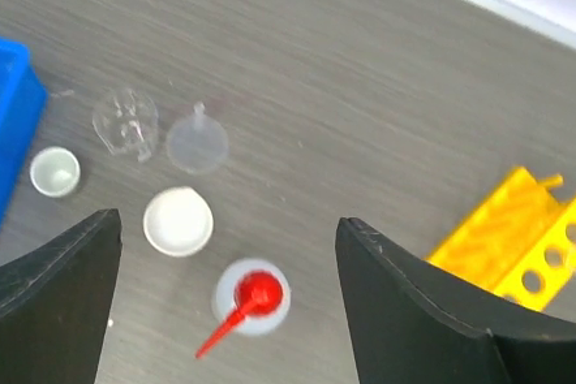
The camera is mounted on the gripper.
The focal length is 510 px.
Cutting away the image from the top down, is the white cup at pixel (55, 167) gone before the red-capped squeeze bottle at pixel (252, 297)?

yes

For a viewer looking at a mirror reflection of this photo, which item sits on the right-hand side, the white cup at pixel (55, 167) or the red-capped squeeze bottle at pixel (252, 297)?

the white cup

